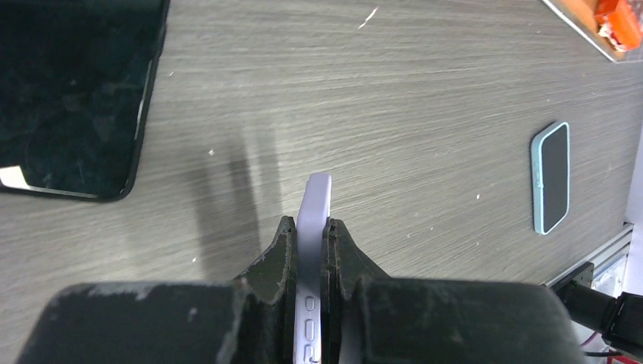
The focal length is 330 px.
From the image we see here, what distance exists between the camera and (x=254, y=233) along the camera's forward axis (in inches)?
9.45

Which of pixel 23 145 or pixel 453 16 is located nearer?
pixel 23 145

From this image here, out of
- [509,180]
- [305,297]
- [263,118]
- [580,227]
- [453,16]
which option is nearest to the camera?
[305,297]

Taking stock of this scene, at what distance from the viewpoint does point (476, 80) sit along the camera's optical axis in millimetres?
340

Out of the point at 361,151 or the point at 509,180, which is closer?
the point at 361,151

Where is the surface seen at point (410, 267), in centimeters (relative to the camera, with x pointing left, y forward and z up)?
(-9.3, 34.1, -8.8)

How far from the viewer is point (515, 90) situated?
0.381 meters

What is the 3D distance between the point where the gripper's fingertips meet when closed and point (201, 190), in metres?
0.100

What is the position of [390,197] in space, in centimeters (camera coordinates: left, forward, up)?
(-6.5, 30.6, -1.4)

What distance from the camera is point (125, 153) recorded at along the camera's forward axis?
0.585 feet

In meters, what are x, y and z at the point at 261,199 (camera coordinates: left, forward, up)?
(0.044, 0.237, -0.012)

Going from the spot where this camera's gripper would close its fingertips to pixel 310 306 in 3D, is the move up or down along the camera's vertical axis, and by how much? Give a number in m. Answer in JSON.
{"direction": "down", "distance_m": 0.027}

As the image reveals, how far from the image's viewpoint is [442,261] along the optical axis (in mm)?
368

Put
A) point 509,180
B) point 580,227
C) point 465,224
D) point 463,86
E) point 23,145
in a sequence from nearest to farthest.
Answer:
point 23,145
point 463,86
point 465,224
point 509,180
point 580,227

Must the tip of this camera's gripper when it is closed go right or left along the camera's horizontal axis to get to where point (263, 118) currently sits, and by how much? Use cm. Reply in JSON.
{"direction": "left", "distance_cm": 3.7}

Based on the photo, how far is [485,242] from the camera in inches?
16.11

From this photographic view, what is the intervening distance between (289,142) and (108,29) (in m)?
0.123

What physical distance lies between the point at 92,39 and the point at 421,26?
0.811 feet

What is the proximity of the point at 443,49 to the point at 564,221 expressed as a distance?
15.66 inches

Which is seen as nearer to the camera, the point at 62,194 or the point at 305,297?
the point at 305,297

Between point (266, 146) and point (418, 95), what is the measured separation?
0.510 ft

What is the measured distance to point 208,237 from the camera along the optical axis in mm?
222

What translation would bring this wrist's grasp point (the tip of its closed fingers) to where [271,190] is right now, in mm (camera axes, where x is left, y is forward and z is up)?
(33, 91, 13)

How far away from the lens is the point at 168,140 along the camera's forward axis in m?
0.198

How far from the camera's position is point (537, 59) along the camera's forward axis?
39.2 centimetres

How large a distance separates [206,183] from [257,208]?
0.041m

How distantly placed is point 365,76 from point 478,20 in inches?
6.13
